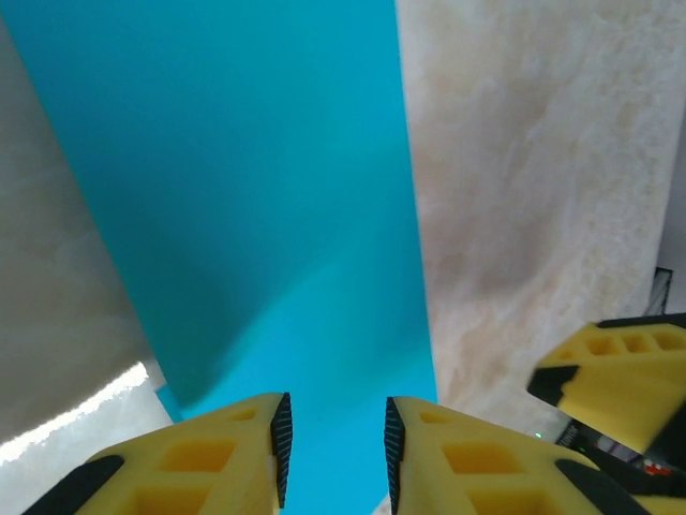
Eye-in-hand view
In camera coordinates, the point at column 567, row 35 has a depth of 8.1 inches.
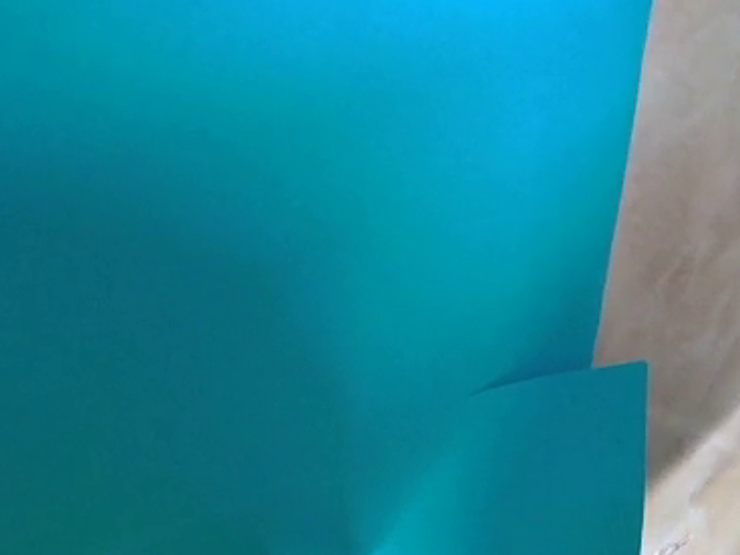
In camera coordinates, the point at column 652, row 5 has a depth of 4.2 inches.
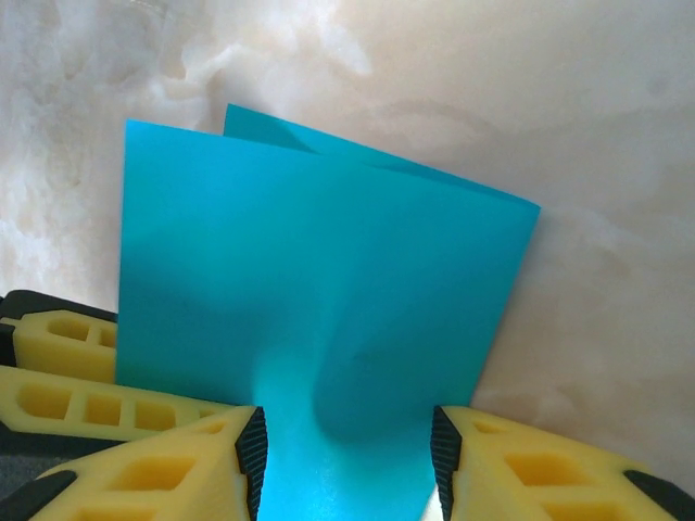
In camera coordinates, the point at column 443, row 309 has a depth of 3.3 inches.
